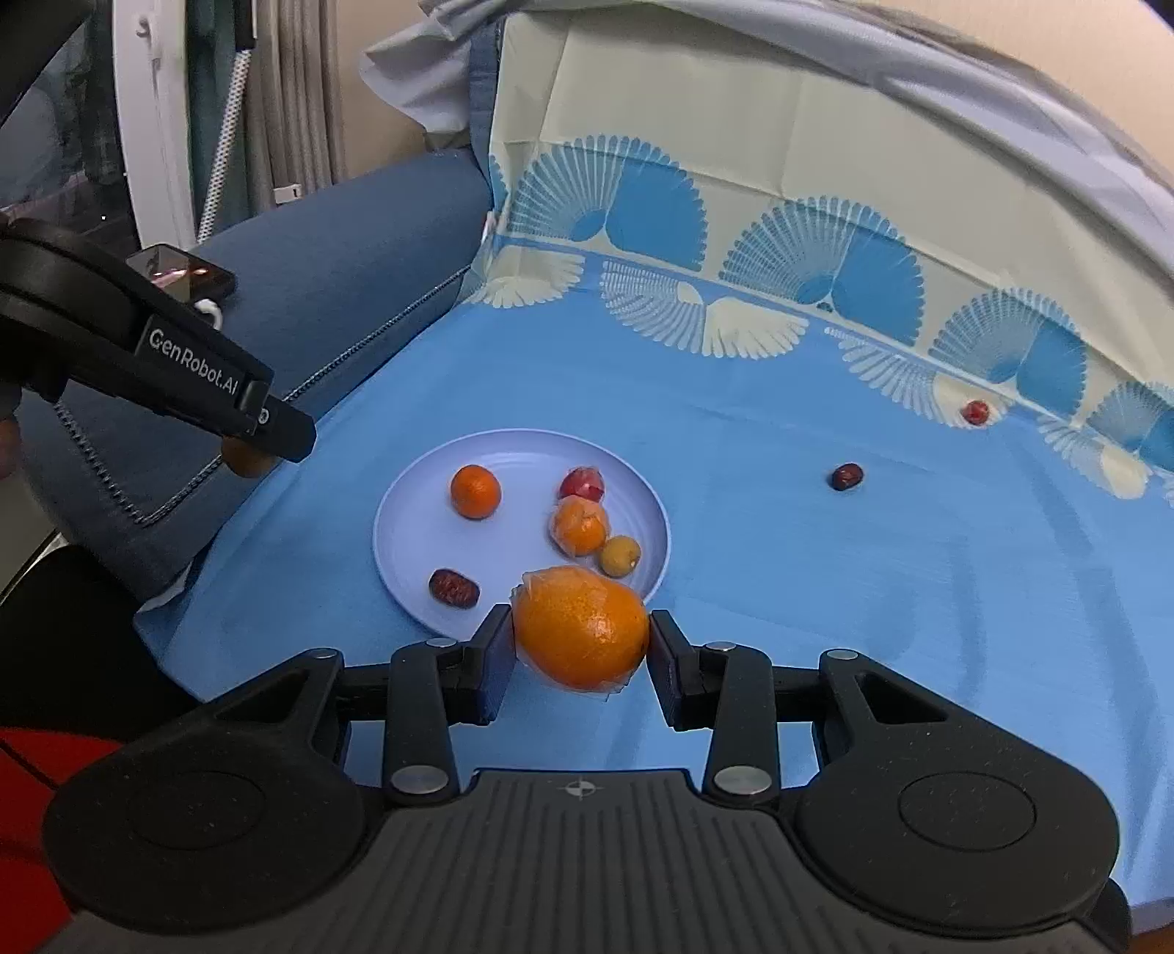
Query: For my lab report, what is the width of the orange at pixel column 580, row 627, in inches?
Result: ~1.4 in
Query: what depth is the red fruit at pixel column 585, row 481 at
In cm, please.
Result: ~39.4 cm
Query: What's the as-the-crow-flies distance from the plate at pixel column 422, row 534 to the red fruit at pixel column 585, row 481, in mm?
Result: ~121 mm
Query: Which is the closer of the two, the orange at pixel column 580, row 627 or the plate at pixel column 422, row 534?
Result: the orange
